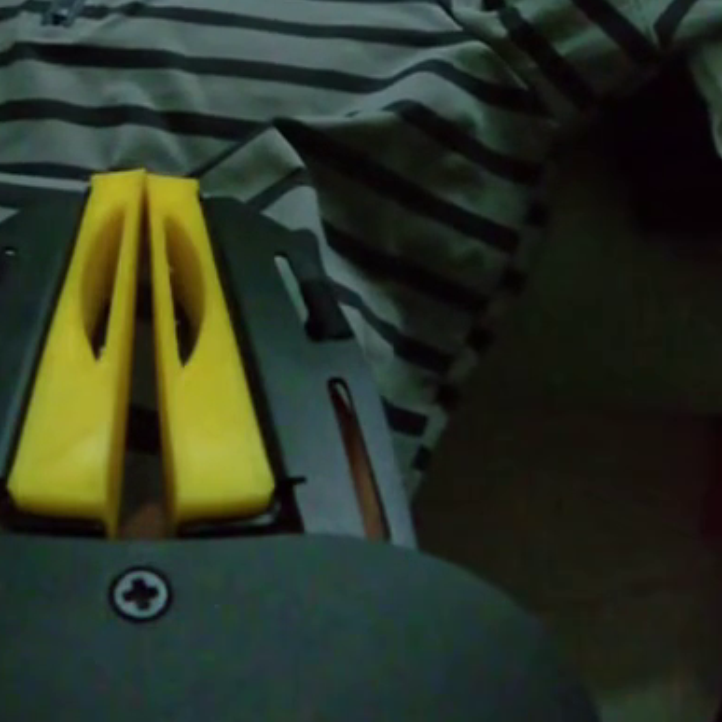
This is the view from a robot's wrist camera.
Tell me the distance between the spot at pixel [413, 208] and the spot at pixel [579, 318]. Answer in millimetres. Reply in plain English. That's roughly 115mm.
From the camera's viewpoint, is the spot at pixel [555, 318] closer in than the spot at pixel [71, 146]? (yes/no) No.
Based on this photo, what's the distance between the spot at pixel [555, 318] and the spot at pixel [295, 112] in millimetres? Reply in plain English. Around 164mm, point to point.
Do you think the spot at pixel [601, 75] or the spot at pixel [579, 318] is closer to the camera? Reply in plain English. I'd say the spot at pixel [601, 75].
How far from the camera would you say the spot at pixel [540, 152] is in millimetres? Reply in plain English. It's about 239mm away.
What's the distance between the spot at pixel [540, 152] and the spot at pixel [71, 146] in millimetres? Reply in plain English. Around 222mm.
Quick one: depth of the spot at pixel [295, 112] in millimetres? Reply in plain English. Depth: 223mm.
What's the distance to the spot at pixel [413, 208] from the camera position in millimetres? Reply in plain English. Looks like 222mm.
